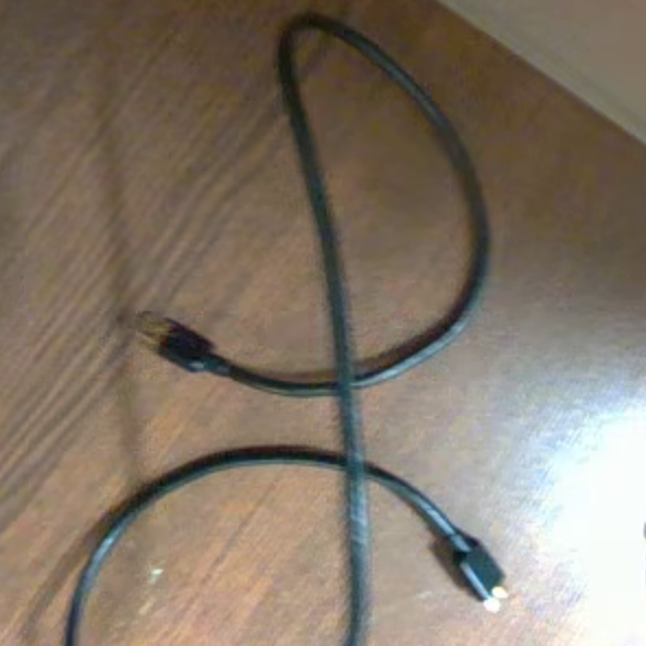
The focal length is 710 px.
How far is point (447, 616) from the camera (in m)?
0.296
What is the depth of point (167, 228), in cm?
30.2
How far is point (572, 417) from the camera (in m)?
0.302
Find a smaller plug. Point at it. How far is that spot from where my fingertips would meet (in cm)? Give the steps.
Where the fingertips would meet: pixel (301, 543), depth ~ 9.5 cm
Smaller plug: pixel (476, 566), depth ~ 29.5 cm
Forward = object depth - fingertip depth = 29.5 - 9.5 = 20.0 cm
Right of the fingertips ~ 7.2 cm
Down from the fingertips ~ 8.4 cm
Straight-line distance = sqrt(forward**2 + right**2 + down**2) = sqrt(20.0**2 + 7.2**2 + 8.4**2) = 22.9 cm
